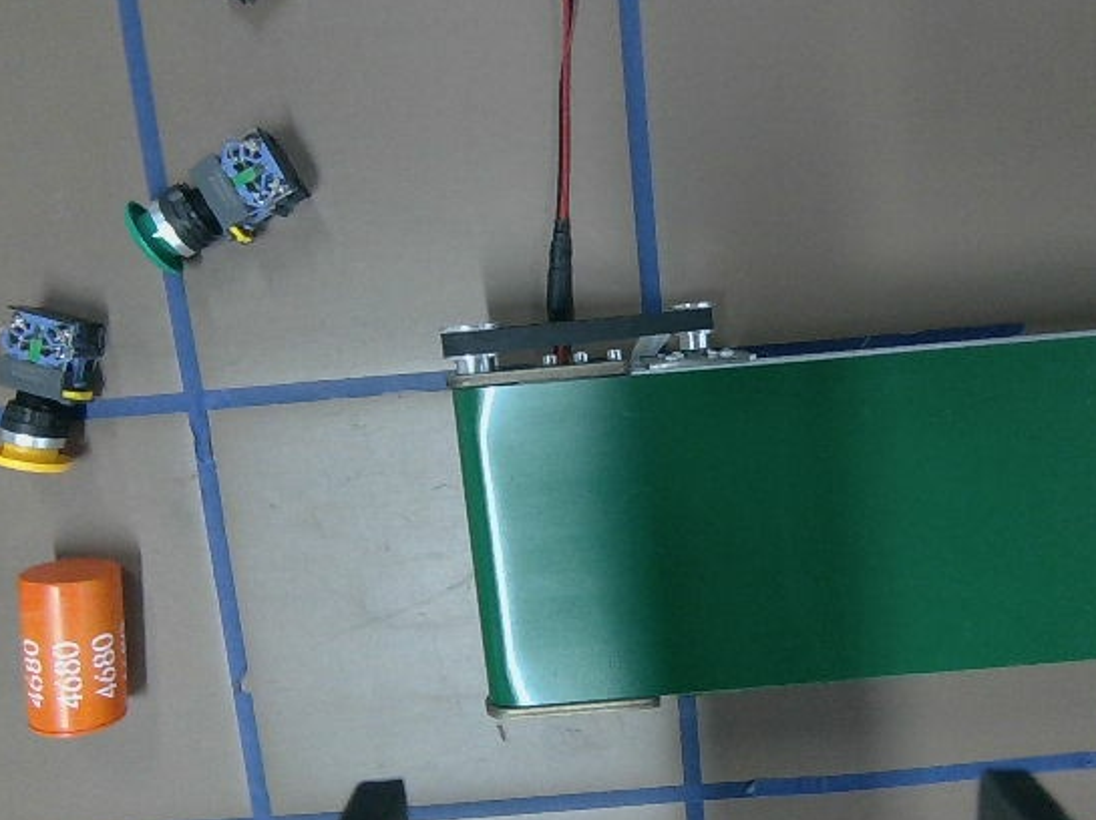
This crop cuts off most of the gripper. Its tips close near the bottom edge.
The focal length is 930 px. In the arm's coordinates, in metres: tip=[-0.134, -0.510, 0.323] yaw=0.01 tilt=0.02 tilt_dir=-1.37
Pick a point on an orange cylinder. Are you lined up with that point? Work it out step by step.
Orange cylinder: pixel (69, 597)
Where the gripper would land: (643, 516)
Gap right in the image ≈ -0.284 m
Gap up in the image ≈ -0.044 m
Image right, in the arm's axes = (cos(yaw), sin(yaw)) = (cos(0.01), sin(0.01)) = (1.000, 0.010)
Image up, in the arm's axes = (-sin(yaw), cos(yaw)) = (-0.010, 1.000)
Move = gap right × image right + gap up × image up = -0.284 × (1.000, 0.010) + (-0.044) × (-0.010, 1.000) = (-0.284, -0.047) m
Goal = tip + move = (-0.134, -0.510) + (-0.284, -0.047) = (-0.418, -0.557) m
Length of the move = √((-0.284)² + (-0.047)²) = 0.288 m
Lined up (within 0.02 m)? 0.288 ≥ 0.02, so no
